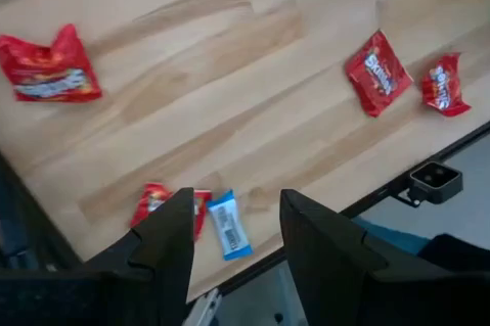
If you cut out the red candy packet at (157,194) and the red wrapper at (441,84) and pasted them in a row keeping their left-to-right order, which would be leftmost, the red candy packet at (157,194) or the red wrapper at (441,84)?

the red candy packet

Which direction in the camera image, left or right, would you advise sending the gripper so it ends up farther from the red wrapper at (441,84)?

left

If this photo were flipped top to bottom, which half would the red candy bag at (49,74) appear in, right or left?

left

